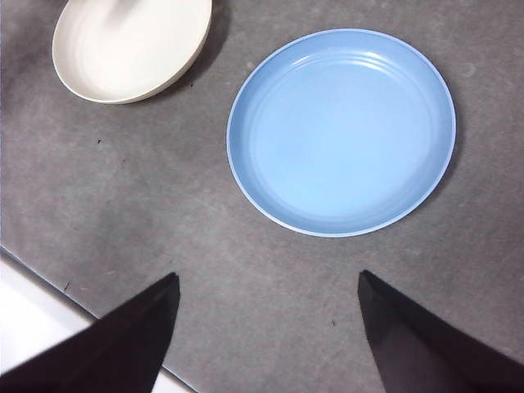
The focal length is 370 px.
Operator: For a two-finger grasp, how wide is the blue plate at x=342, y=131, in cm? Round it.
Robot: 20
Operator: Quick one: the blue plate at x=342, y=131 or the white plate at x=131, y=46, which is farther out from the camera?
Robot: white plate
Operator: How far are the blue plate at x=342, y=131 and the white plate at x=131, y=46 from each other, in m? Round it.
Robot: 0.27
